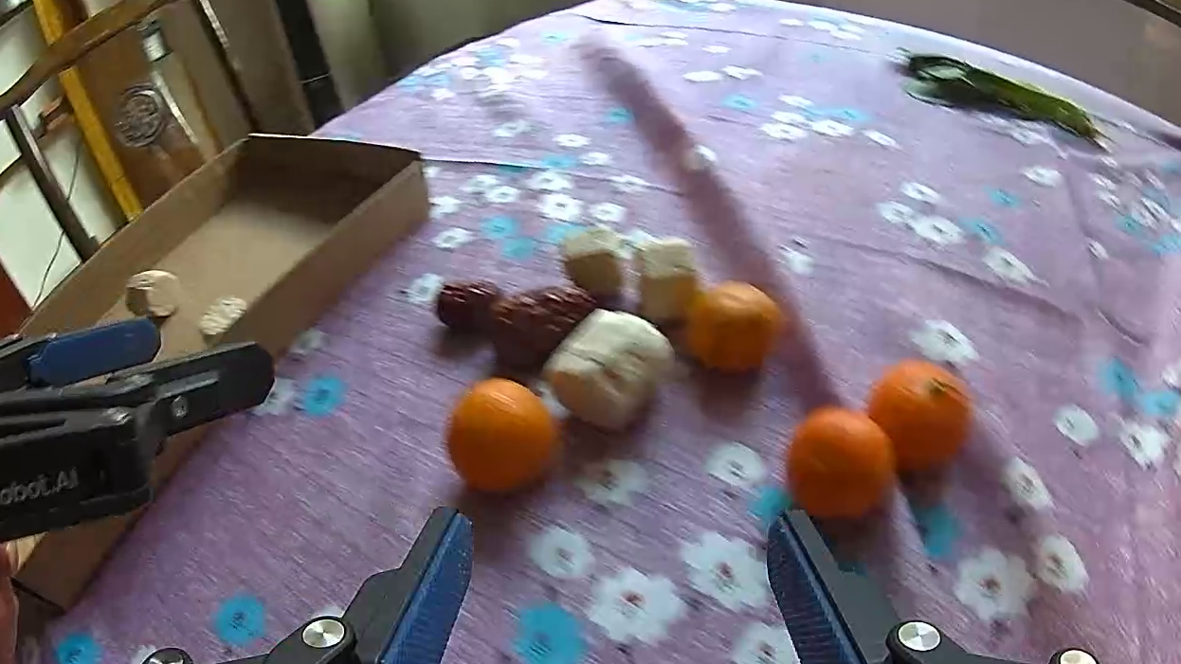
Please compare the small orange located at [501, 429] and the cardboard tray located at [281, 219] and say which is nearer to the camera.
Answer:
the small orange
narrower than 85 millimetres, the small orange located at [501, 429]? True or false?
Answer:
true
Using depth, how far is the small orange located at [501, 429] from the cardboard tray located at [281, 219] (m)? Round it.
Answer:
0.27 metres
